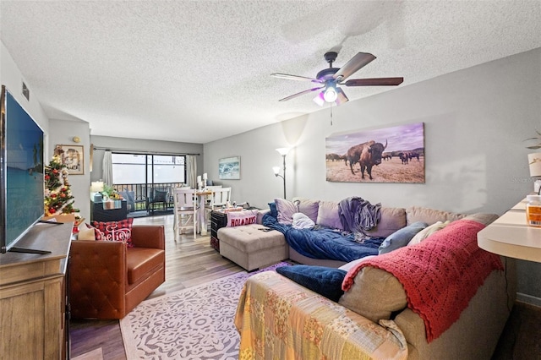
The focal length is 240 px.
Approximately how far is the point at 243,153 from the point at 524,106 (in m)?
5.24

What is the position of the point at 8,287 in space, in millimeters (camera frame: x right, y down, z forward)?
(-1067, 440, 962)

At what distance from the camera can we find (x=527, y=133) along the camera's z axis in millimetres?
2307

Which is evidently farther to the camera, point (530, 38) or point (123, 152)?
point (123, 152)

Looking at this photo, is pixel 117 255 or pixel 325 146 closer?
pixel 117 255

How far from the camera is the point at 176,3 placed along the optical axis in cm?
162

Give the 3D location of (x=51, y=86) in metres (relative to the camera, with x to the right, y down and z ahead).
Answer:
(-2.84, -1.22, 3.07)

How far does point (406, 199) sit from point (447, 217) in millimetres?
603

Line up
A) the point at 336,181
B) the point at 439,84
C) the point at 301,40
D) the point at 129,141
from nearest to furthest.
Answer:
1. the point at 301,40
2. the point at 439,84
3. the point at 336,181
4. the point at 129,141

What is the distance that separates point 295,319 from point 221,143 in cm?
687

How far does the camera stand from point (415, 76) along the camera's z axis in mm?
2879

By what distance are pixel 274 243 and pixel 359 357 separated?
8.32ft

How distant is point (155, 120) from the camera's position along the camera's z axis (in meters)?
4.94

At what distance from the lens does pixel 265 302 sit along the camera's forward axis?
52.1 inches

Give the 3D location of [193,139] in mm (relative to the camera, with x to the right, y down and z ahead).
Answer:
(-2452, -1314, 7562)

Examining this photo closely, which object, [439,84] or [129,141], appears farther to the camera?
[129,141]

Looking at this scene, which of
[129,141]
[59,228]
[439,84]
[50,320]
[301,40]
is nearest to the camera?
[50,320]

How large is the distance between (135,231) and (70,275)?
2.57ft

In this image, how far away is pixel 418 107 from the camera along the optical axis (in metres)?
3.08

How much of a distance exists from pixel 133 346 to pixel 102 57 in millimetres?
2628

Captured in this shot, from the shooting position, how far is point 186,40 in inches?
80.8

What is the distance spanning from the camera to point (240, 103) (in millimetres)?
3859

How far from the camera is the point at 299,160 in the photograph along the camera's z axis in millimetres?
4750
